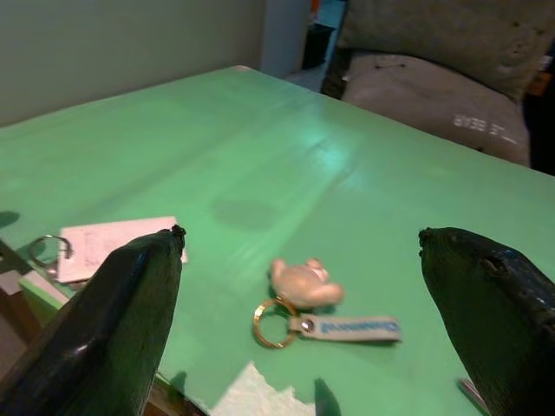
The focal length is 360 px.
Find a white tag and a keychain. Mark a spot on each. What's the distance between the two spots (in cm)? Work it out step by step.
White tag: pixel (334, 328), depth ~ 23.1 cm
Keychain: pixel (303, 288), depth ~ 23.0 cm
Difference across the image ~ 3.3 cm
Depth difference = 23.1 - 23.0 = 0.1 cm
Total distance = sqrt(difference across the image**2 + depth difference**2) = sqrt(3.3**2 + 0.1**2) = 3.3 cm
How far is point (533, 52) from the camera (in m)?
0.788
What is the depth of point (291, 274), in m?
0.237
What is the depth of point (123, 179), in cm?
33.6
